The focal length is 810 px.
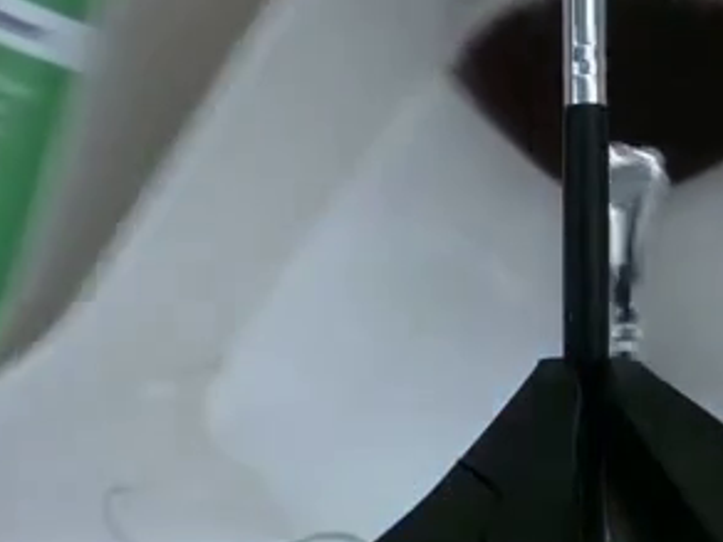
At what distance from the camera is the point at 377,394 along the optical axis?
19.0 cm

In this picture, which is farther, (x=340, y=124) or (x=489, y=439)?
(x=340, y=124)

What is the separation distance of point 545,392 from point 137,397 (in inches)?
4.81

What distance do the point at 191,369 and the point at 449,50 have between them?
0.314 feet

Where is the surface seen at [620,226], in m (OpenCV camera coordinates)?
(0.052, -0.009, 0.156)

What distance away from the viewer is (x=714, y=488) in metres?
0.066

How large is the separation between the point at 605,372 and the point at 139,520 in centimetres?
12.5

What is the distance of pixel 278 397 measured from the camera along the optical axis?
0.202 m

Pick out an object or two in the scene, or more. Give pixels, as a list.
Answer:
- thin dark-handled brush [583, 100]

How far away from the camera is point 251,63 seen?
137 millimetres

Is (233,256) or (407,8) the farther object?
(233,256)

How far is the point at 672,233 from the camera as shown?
15.4 centimetres

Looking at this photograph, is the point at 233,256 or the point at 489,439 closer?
the point at 489,439

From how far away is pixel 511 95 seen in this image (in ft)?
0.540

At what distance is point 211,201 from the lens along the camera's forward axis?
6.22 inches

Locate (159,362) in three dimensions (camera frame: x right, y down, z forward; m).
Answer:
(-0.043, 0.020, 0.189)

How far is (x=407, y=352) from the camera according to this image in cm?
18.5
